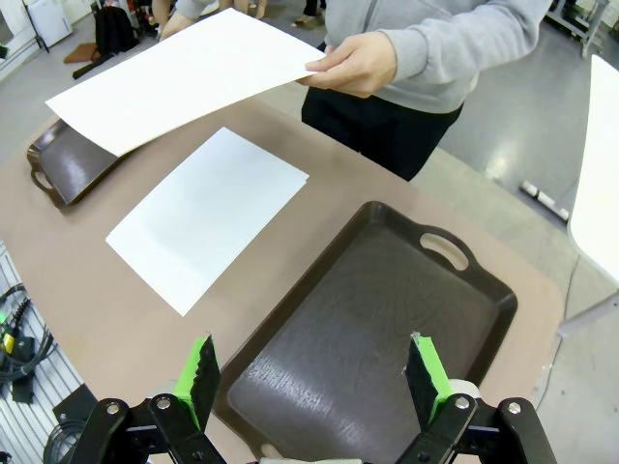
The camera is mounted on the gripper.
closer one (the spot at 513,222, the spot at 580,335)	spot at 580,335
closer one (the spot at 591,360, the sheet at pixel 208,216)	sheet at pixel 208,216
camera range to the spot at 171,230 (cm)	50
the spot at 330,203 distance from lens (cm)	51
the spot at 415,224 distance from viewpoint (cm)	47
